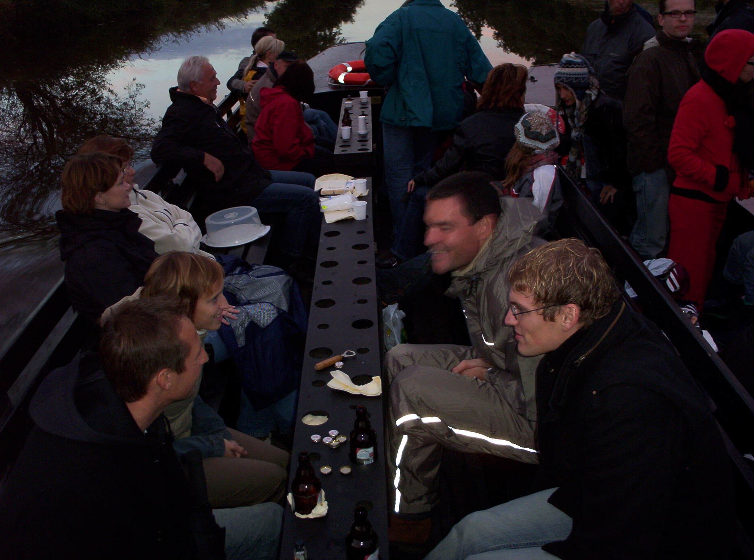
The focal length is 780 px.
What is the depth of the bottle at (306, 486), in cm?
186.1
